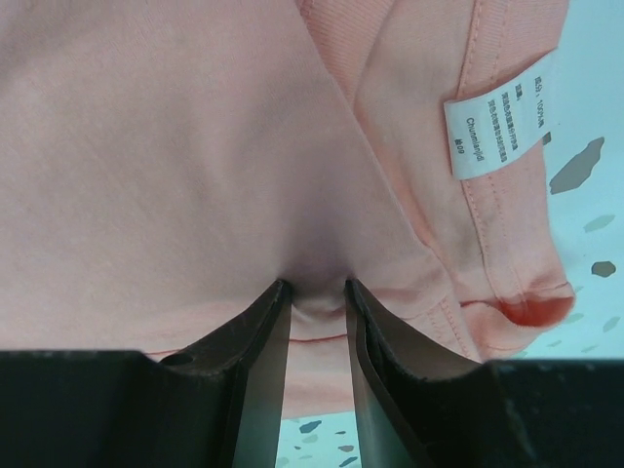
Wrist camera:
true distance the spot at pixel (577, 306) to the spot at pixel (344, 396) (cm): 12.1
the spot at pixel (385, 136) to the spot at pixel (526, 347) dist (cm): 12.9
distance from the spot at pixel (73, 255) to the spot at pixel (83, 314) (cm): 2.8
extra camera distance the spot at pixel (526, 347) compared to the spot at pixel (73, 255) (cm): 4.9
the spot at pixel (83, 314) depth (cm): 14.5
